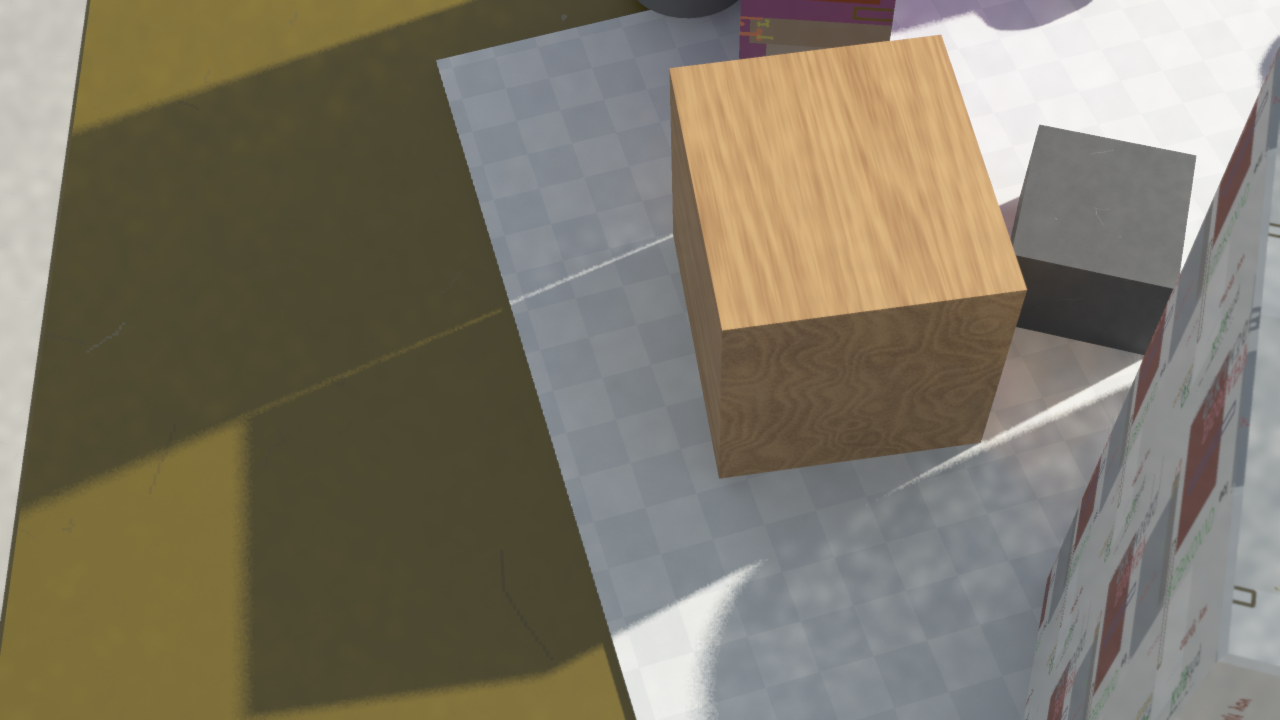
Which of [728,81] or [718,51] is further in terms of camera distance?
[718,51]

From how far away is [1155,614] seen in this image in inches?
8.24

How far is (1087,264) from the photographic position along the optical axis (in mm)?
370

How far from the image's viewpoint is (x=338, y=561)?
1.204 ft

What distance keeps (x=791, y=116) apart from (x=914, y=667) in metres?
0.125

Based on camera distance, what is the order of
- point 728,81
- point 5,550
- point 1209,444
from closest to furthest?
point 1209,444, point 728,81, point 5,550

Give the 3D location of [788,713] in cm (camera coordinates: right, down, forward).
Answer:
(3.2, 7.7, 34.2)

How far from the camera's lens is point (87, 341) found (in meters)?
0.403

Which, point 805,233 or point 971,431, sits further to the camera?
point 971,431

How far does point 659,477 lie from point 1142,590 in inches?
6.49

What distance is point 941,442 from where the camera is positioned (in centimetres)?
37.4

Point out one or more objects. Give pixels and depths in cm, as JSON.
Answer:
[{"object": "block", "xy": [838, 255], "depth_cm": 33.0}]

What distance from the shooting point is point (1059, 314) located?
0.385 m

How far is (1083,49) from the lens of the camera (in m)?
0.445

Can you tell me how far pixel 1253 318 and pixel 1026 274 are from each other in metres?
0.188

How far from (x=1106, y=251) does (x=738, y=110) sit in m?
0.095

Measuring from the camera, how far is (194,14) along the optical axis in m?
0.465

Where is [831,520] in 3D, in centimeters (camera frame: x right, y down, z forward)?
(4.5, 3.7, 36.7)
